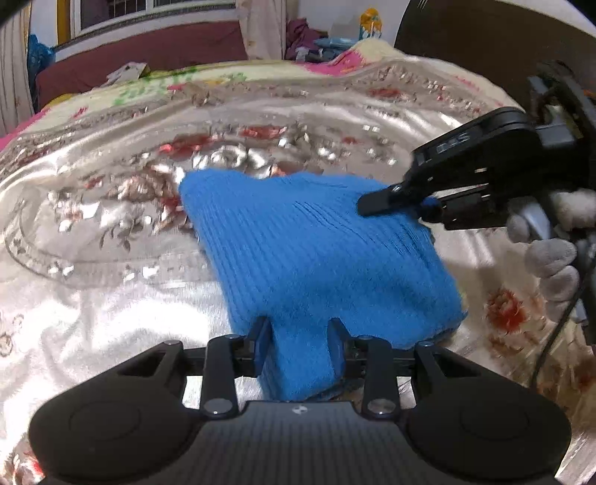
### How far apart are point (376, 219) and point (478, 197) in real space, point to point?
8.9 cm

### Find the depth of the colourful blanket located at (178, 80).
79.9 cm

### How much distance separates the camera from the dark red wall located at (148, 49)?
123.3 cm

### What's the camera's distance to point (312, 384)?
15.1 cm

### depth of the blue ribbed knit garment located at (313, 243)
18.8 cm

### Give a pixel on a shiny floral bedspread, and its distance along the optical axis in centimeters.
(111, 223), 25.8 cm

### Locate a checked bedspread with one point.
This image doesn't seem to have a checked bedspread in it.

